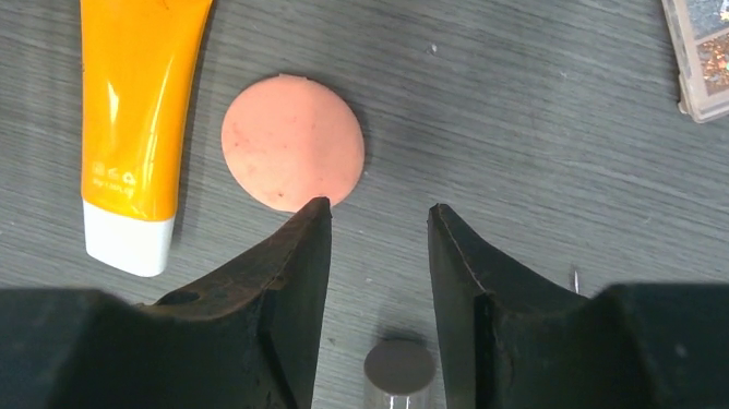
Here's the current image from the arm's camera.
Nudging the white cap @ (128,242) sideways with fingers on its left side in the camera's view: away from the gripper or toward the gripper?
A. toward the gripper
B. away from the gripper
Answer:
A
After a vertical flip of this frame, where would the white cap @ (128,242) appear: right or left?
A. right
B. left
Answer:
B
